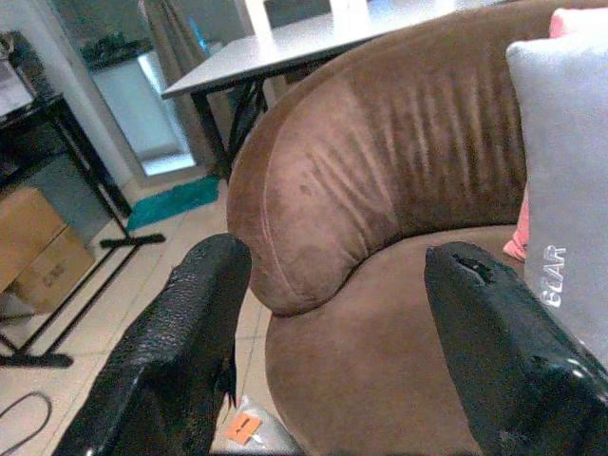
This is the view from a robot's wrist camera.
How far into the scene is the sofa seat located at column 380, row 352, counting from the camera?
Approx. 57.7 centimetres

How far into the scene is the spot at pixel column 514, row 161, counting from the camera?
Approx. 67.9 centimetres

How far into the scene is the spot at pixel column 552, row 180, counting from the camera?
Approx. 41.5 centimetres

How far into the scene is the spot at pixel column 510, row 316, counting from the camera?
Approx. 6.6 centimetres

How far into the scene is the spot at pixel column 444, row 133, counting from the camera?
Approx. 68.6 centimetres

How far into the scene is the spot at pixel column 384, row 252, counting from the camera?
Approx. 78.1 centimetres

